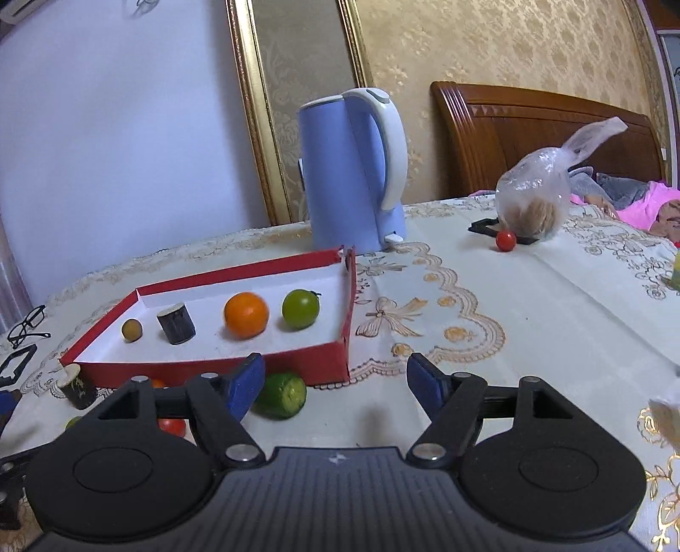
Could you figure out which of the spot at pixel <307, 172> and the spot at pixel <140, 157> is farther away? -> spot at pixel <140, 157>
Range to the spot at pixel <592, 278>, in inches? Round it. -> 10
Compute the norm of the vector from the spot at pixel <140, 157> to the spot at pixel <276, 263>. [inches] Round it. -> 35
